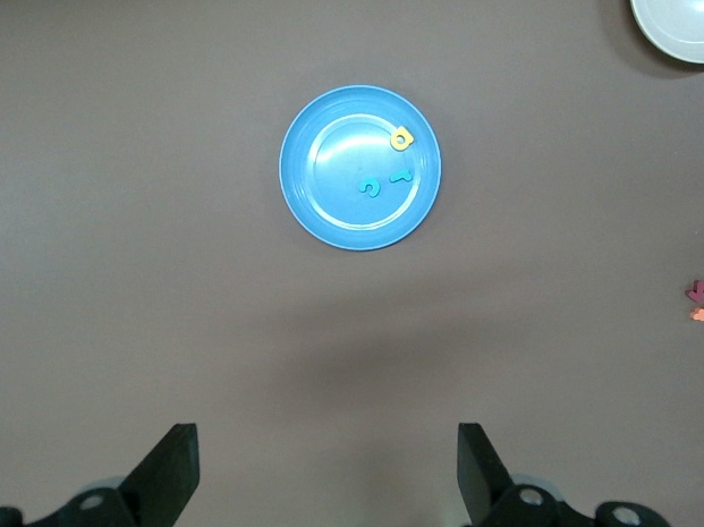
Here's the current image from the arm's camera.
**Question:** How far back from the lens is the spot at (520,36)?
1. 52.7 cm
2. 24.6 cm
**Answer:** 1

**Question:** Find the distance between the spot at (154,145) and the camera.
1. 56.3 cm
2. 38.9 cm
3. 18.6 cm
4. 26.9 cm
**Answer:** 1

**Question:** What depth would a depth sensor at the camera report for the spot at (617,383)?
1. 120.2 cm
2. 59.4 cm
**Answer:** 2

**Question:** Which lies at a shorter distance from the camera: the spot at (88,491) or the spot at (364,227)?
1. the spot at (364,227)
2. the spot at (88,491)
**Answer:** 2

